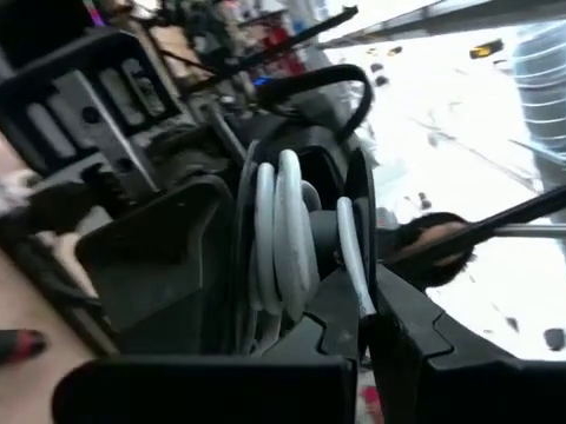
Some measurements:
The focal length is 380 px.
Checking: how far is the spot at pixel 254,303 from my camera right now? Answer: In this image, the depth of the spot at pixel 254,303 is roughly 115 millimetres.
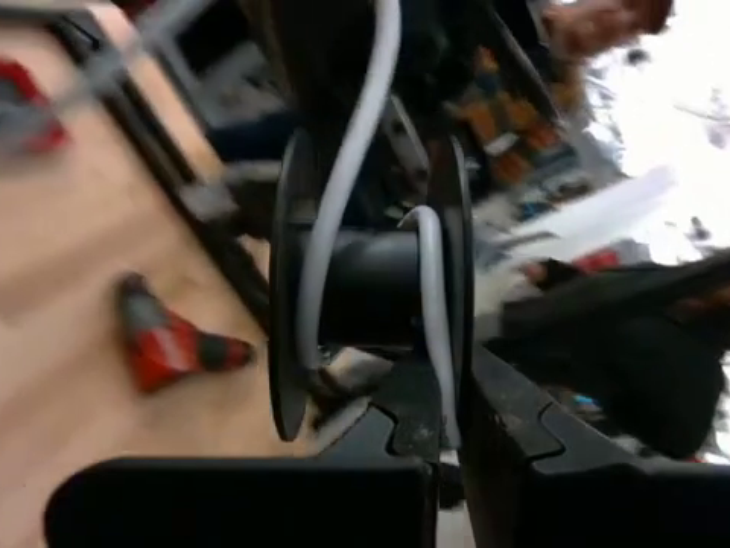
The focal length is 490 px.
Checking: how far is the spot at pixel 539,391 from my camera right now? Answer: In this image, the depth of the spot at pixel 539,391 is roughly 76 millimetres.
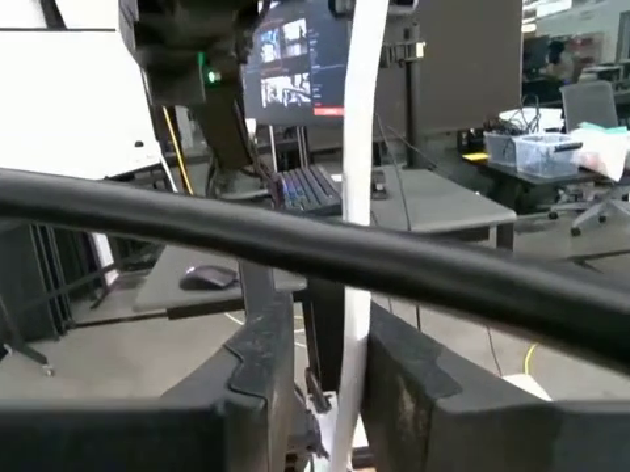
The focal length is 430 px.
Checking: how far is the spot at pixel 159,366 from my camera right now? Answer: In this image, the depth of the spot at pixel 159,366 is roughly 2106 millimetres.
